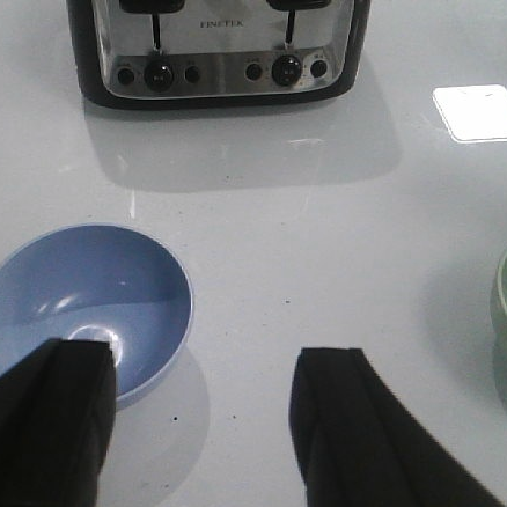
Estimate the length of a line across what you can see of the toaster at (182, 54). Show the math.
True span ~ 25.4 cm
Opposite edges: (74, 54), (359, 54)
Span in pixels = 359 - 74 = 285 px
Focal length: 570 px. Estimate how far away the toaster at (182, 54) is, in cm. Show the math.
Distance from the camera = focal length * true span / span in pixels = 570 * 25.4 / 285 = 50.8 cm
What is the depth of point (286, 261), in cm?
44.5
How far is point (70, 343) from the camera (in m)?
0.112
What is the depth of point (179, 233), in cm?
46.3
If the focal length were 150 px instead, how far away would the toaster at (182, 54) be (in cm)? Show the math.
Distance from the camera = focal length * true span / span in pixels = 150 * 25.4 / 285 = 13.4 cm
